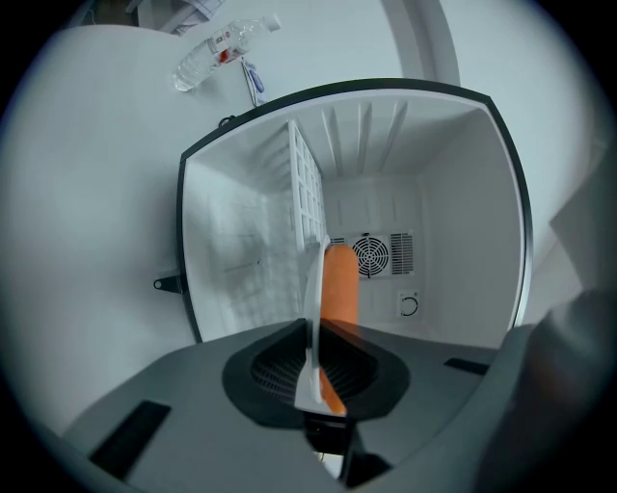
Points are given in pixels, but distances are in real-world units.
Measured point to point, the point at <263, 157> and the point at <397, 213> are 27.9 cm apart.
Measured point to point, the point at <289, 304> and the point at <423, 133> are 42.4 cm apart.
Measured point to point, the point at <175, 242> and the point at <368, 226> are 36.7 cm apart.
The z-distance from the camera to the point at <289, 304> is 35.5 cm.
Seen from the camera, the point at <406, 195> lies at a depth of 27.1 cm.
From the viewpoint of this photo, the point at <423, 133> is 13.4 cm away.
